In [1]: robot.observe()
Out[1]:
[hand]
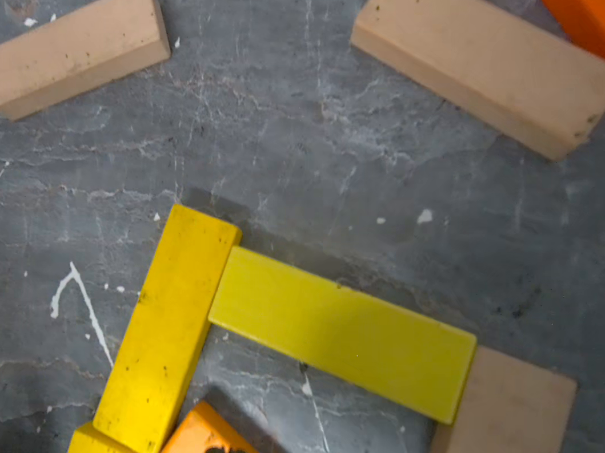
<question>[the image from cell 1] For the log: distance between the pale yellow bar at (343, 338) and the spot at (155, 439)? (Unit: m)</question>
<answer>It's about 0.079 m.</answer>
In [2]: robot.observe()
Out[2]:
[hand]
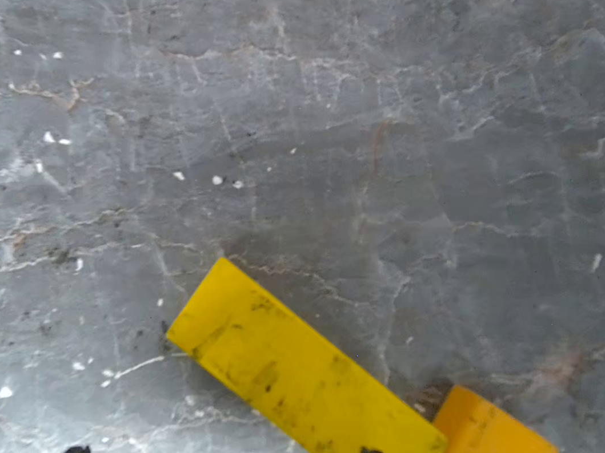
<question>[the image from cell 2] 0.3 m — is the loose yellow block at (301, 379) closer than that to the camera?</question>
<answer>yes</answer>
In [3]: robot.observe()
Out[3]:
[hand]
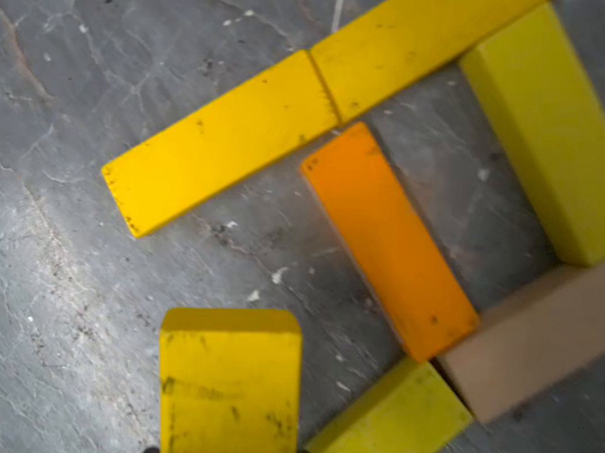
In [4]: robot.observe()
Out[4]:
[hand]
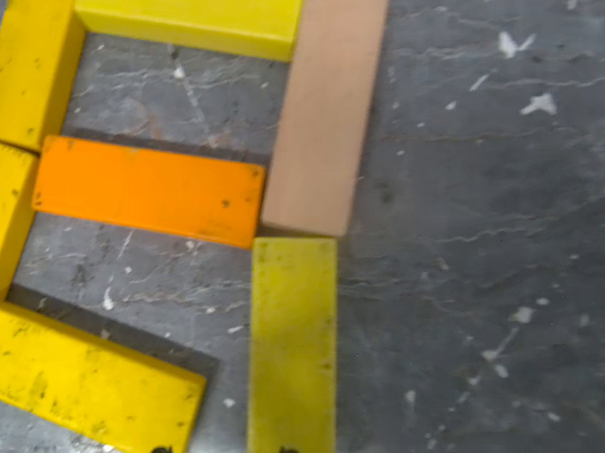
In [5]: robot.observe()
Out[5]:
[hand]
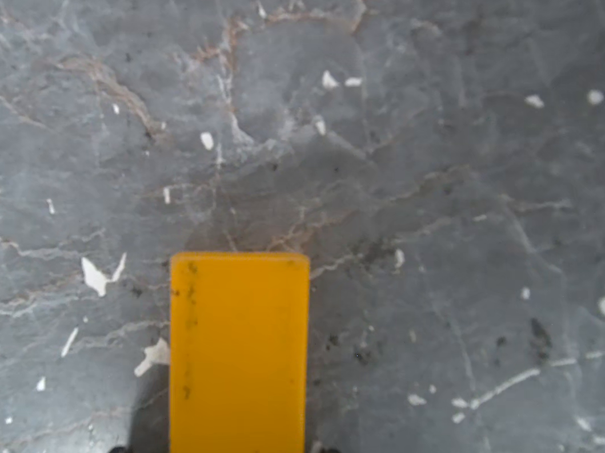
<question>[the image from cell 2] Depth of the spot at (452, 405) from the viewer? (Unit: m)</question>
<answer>Somewhere near 0.139 m.</answer>
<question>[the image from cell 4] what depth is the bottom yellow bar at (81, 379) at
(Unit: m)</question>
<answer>Estimated at 0.125 m.</answer>
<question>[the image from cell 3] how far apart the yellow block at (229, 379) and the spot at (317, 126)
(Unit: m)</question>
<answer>About 0.104 m apart.</answer>
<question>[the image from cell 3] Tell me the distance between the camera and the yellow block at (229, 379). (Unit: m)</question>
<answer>Its depth is about 0.073 m.</answer>
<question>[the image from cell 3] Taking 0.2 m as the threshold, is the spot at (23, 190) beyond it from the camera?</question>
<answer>no</answer>
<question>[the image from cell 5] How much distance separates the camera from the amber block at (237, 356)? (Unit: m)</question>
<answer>I'd say 0.078 m.</answer>
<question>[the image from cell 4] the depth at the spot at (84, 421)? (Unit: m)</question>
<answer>Close to 0.123 m.</answer>
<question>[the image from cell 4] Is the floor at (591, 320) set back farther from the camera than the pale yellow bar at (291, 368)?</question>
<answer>yes</answer>
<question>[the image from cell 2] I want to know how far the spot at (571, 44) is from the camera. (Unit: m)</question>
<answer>Roughly 0.166 m.</answer>
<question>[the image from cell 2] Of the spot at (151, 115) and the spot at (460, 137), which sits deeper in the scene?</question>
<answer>The spot at (460, 137) is the farther one.</answer>
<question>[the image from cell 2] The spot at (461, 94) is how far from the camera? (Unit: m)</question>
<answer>Somewhere near 0.156 m.</answer>
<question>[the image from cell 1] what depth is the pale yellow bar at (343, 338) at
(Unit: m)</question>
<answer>About 0.140 m from the camera.</answer>
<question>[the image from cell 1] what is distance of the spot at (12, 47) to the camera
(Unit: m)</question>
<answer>Looks like 0.164 m.</answer>
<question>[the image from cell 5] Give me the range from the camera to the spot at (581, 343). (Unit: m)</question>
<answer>About 0.106 m.</answer>
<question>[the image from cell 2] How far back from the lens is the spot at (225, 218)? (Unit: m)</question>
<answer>It's roughly 0.135 m from the lens.</answer>
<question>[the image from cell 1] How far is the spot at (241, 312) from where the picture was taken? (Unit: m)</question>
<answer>0.142 m, roughly.</answer>
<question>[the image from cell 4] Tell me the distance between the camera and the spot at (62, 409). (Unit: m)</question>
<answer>That's 0.123 m.</answer>
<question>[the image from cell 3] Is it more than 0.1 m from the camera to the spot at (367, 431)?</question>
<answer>yes</answer>
